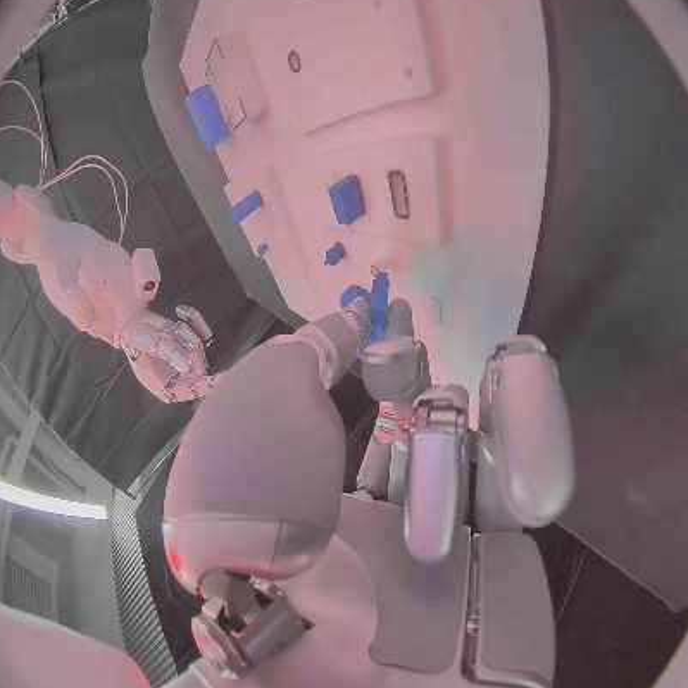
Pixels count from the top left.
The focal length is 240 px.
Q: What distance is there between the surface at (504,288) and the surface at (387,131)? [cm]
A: 9.7 cm
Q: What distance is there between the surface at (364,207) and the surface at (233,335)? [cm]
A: 137.7 cm
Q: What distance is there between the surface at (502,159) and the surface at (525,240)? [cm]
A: 3.3 cm
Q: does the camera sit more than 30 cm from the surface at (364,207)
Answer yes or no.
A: no
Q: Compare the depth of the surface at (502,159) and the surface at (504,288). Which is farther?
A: the surface at (504,288)
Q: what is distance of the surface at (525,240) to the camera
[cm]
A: 8.9 cm
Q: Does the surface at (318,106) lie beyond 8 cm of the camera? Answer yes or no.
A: yes
